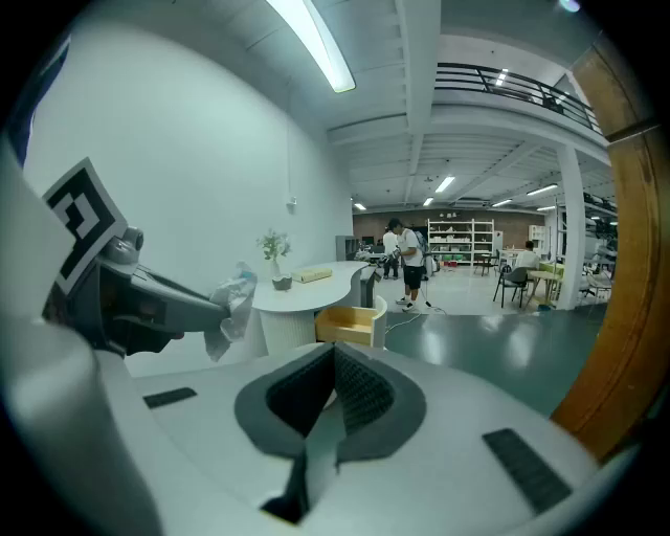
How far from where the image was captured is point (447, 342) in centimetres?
121.2

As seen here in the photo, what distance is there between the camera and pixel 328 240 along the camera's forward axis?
1958 mm

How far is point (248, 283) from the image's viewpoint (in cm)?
15.5

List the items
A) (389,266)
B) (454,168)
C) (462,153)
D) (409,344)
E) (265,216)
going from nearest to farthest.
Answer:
(265,216) → (409,344) → (462,153) → (454,168) → (389,266)

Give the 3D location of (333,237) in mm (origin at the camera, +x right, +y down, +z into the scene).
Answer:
(-17, -381, 2120)

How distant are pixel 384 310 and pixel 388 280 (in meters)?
3.977

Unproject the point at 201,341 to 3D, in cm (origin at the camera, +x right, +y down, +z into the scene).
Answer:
(-60.2, 34.8, 54.4)

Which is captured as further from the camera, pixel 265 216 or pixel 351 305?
pixel 351 305

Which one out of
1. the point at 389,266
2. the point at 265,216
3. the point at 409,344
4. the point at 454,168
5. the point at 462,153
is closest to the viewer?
the point at 265,216

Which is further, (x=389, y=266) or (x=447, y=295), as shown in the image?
(x=389, y=266)

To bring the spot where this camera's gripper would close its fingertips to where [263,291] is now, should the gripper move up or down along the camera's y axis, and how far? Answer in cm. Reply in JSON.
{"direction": "down", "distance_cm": 7.8}

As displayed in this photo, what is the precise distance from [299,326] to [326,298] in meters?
0.156

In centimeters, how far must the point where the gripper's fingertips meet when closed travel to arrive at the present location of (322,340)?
62.9

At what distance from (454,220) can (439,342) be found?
18.978ft

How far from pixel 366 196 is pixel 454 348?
518.9 cm

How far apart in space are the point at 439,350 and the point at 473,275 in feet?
14.378

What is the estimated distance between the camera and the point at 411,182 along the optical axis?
3.598 m

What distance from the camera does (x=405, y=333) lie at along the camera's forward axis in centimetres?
147.8

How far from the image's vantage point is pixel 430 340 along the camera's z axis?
129.3 centimetres

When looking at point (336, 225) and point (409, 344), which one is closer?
point (409, 344)

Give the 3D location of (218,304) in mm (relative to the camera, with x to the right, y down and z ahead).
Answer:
(-123, 41, 142)

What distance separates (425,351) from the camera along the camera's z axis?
1.165 meters

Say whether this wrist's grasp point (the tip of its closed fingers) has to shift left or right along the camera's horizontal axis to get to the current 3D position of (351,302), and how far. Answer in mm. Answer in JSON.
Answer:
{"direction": "right", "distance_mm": 156}

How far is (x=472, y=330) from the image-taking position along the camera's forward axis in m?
1.292

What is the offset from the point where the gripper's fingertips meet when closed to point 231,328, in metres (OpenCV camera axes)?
(-0.099, 0.012, 0.032)

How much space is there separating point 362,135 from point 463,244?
18.479 feet

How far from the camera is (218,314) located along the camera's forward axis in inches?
5.11
